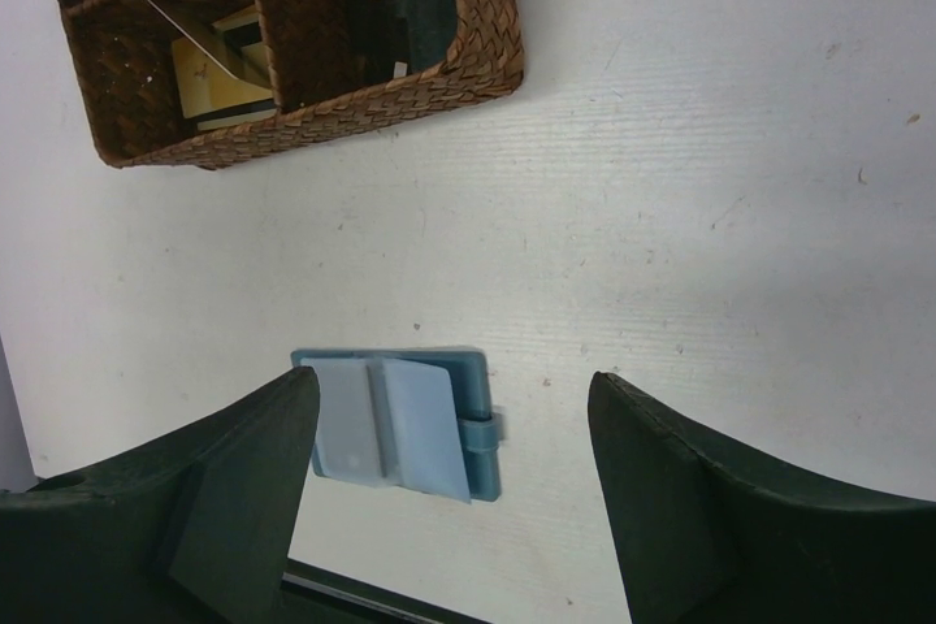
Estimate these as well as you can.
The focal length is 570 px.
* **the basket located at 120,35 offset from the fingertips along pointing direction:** 29.4 cm
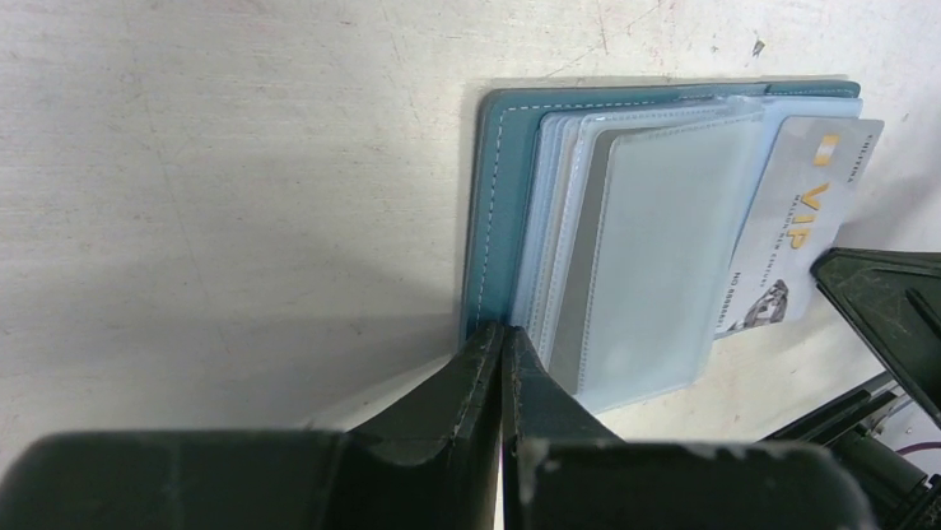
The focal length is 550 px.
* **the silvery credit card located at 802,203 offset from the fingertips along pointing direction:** 6.6 cm
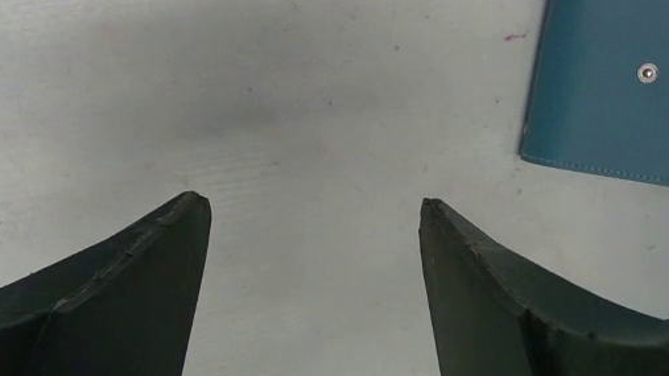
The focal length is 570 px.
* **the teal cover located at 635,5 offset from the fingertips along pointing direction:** 14.0 cm
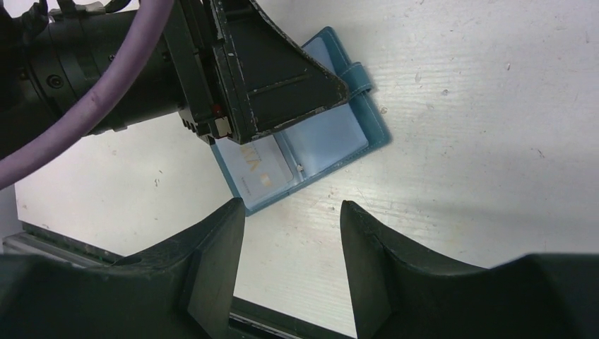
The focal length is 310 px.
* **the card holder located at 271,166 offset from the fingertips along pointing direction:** 9.5 cm
